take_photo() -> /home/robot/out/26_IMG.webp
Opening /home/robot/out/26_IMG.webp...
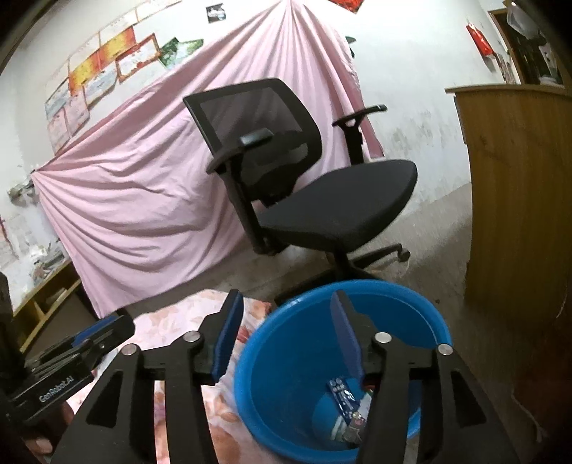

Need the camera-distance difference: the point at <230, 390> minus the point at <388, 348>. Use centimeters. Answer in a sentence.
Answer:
The difference in camera distance, the point at <230, 390> minus the point at <388, 348>, is 14.4 cm.
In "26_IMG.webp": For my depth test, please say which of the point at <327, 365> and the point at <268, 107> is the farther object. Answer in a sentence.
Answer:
As for the point at <327, 365> and the point at <268, 107>, the farther away is the point at <268, 107>.
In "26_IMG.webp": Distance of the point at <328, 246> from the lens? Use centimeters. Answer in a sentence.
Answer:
The point at <328, 246> lies at roughly 41.5 cm from the camera.
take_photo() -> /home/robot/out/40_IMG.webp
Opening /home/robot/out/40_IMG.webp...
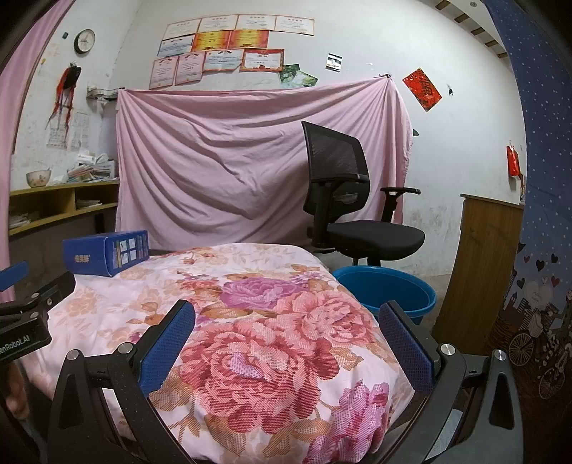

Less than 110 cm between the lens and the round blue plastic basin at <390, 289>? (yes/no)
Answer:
Yes
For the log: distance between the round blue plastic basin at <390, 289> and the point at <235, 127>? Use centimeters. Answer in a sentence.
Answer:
In the real scene, the round blue plastic basin at <390, 289> and the point at <235, 127> are separated by 115.4 cm, point to point.
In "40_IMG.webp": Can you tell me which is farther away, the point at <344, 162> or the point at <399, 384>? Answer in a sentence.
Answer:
Of the point at <344, 162> and the point at <399, 384>, the camera is farther from the point at <344, 162>.
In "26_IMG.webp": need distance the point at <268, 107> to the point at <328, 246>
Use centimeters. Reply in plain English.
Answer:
Straight-line distance, the point at <268, 107> to the point at <328, 246>: 62.3 cm.
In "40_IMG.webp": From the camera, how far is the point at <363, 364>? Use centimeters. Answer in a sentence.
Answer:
The point at <363, 364> has a depth from the camera of 16.9 cm.
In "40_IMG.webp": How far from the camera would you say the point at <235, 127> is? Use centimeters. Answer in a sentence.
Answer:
The distance from the camera to the point at <235, 127> is 115.5 cm.
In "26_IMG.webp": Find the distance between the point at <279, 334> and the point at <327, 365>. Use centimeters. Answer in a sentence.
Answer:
The 3D distance between the point at <279, 334> and the point at <327, 365> comes to 15.6 cm.
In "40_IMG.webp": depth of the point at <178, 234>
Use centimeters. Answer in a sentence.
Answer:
The camera sees the point at <178, 234> at a depth of 121.2 cm.
